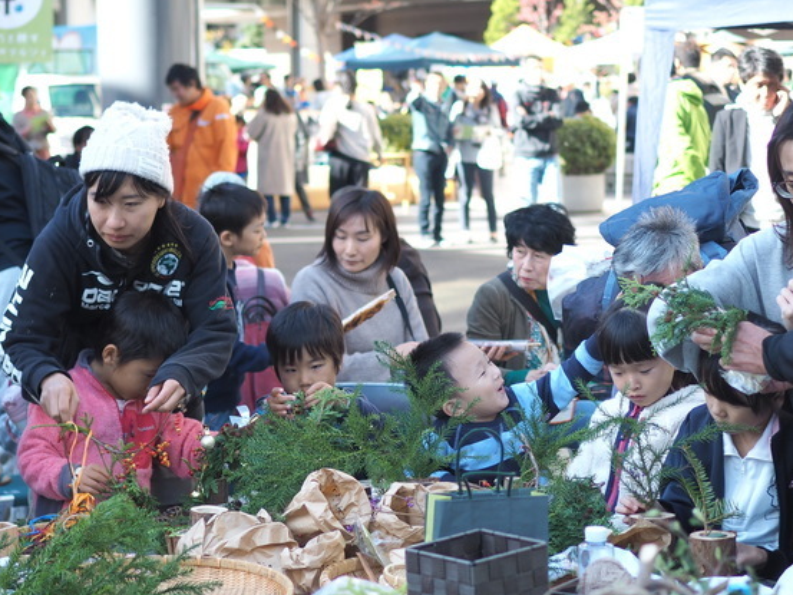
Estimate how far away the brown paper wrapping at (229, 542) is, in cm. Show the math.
Endpoints: (190, 527), (297, 545)
Real size ≈ 21.9 cm
Size in the image = √((297 − 190)² + (545 − 527)²) = 109 px
Focal length ≈ 1460 px
Distance from the camera = focal length × real size ÷ size in the image = 1460 × 21.9 ÷ 109 = 293.3 cm
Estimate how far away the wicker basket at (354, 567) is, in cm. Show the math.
Endpoints: (320, 574), (382, 568)
Real size ≈ 12.2 cm
Size in the image = √((382 − 320)² + (574 − 568)²) = 62 px
Distance from the camera = focal length × real size ÷ size in the image = 1460 × 12.2 ÷ 62 = 287.3 cm
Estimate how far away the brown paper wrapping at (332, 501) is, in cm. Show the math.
Endpoints: (282, 516), (368, 496)
Real size ≈ 18.2 cm
Size in the image = √((368 − 282)² + (516 − 496)²) = 88 px
Distance from the camera = focal length × real size ÷ size in the image = 1460 × 18.2 ÷ 88 = 302.0 cm
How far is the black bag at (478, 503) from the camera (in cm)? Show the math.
Endpoints: (425, 506), (549, 508)
Real size ≈ 22.5 cm
Size in the image = √((549 − 425)² + (508 − 506)²) = 124 px
Distance from the camera = focal length × real size ÷ size in the image = 1460 × 22.5 ÷ 124 = 264.9 cm
